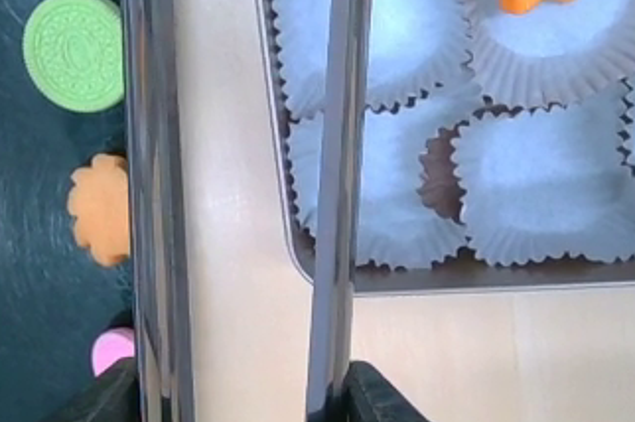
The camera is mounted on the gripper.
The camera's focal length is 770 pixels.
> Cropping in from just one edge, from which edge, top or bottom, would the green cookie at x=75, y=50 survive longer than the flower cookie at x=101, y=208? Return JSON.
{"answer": "bottom"}
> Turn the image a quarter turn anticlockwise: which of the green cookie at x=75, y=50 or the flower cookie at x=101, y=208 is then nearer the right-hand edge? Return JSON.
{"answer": "the flower cookie"}
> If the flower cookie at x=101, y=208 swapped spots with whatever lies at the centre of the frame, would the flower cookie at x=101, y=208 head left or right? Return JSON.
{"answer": "right"}
